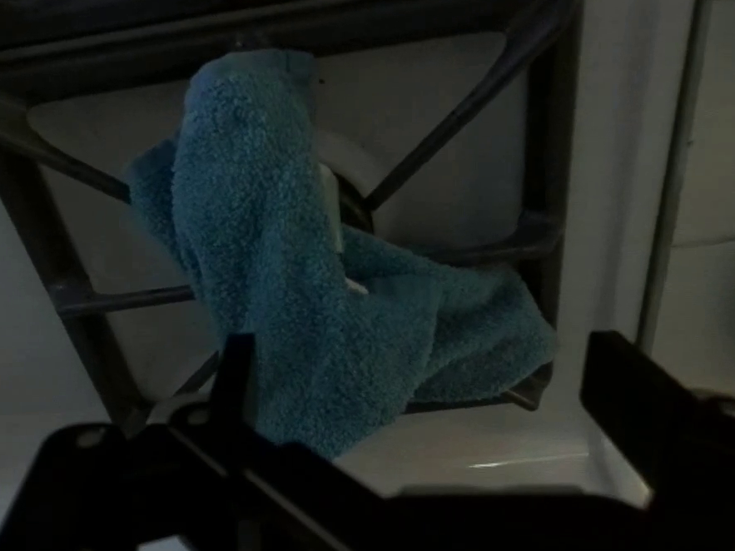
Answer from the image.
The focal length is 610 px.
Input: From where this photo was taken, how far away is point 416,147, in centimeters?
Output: Looks like 26.7cm.
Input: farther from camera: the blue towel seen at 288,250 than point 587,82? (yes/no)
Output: No.
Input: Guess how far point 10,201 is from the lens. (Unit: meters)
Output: 0.278m, roughly.
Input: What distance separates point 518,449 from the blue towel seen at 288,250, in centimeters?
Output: It comes to 24.3cm.
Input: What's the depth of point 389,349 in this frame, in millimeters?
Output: About 245mm from the camera.
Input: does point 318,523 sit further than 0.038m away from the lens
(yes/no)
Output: Yes.
